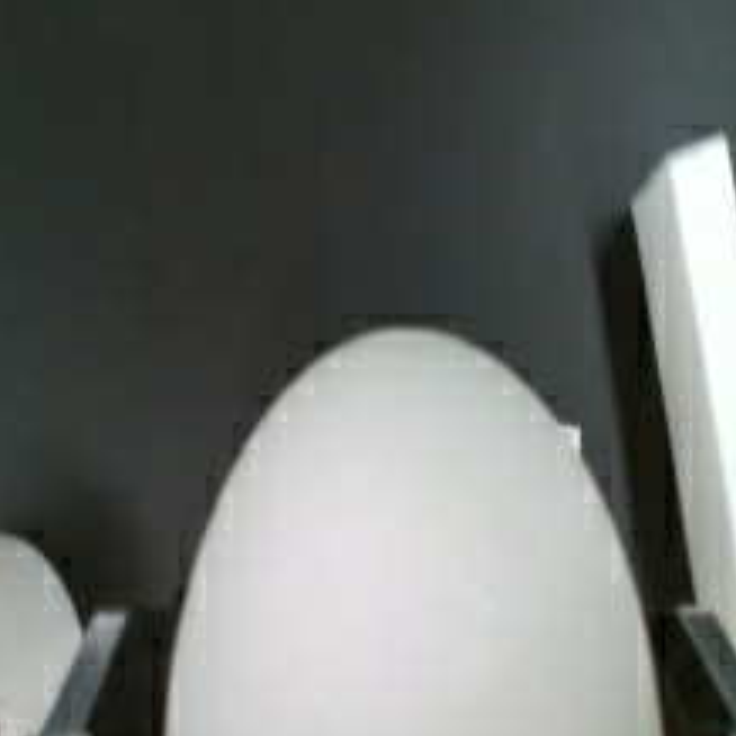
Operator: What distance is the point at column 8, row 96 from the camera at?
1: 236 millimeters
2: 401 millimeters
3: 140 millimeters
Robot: 1
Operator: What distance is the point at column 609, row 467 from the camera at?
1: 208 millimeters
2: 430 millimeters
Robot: 1
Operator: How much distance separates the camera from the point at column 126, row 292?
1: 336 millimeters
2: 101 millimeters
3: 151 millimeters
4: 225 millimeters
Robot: 4
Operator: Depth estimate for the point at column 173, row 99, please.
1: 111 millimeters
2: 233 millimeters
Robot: 2
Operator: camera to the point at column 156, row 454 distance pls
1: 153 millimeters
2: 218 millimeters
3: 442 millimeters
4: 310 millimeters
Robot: 2
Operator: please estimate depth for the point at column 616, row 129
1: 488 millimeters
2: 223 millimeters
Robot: 2
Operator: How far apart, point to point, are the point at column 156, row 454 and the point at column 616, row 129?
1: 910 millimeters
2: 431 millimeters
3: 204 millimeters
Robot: 3
